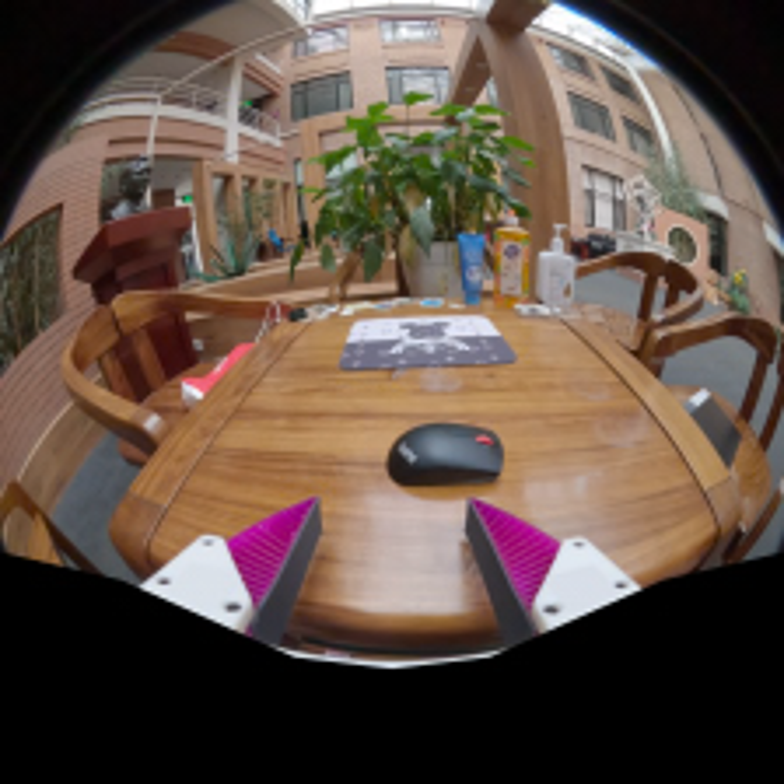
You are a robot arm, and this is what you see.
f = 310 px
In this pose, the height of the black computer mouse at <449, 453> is 1.1 inches.
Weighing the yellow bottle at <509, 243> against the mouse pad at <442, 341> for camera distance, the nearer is the mouse pad.
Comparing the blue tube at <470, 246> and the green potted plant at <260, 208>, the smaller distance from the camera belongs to the blue tube.
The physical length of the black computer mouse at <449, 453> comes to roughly 3.6 inches.
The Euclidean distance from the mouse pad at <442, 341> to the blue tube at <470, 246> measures 10.8 inches.
